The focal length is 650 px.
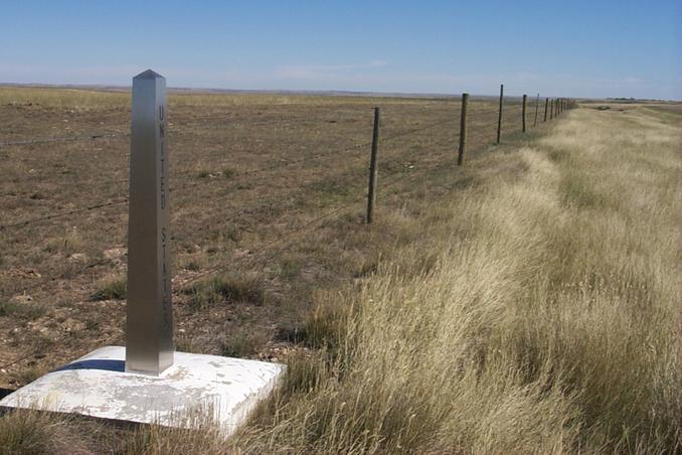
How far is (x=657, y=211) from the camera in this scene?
8883 millimetres

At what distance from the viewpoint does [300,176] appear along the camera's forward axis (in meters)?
14.0

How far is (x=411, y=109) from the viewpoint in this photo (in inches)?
2761

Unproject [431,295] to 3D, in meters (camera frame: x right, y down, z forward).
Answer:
(0.62, 0.46, 4.44)

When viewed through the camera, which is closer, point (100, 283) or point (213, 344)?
point (213, 344)

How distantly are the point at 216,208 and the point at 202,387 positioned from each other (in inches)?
267

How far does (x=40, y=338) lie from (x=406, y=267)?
2899mm

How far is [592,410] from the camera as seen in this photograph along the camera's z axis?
3.47 m

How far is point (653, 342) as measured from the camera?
3.96m

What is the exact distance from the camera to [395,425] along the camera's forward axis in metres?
2.93

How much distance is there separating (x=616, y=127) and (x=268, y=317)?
111 ft

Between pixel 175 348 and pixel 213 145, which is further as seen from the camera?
pixel 213 145

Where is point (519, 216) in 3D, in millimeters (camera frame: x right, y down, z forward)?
(2098, -124, 7637)

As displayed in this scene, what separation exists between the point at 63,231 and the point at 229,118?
29386 mm

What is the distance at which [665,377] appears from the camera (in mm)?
3426

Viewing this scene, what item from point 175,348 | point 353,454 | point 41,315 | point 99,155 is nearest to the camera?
point 353,454

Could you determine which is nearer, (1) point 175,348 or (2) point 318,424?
(2) point 318,424

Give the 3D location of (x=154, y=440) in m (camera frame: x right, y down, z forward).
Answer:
(-0.73, 0.84, 2.56)

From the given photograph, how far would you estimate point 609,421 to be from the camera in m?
3.36

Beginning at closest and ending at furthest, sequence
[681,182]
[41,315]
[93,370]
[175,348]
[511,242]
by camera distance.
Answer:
[93,370], [175,348], [41,315], [511,242], [681,182]

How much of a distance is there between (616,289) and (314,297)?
2315mm

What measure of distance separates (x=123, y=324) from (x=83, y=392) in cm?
178

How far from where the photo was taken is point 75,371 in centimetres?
331
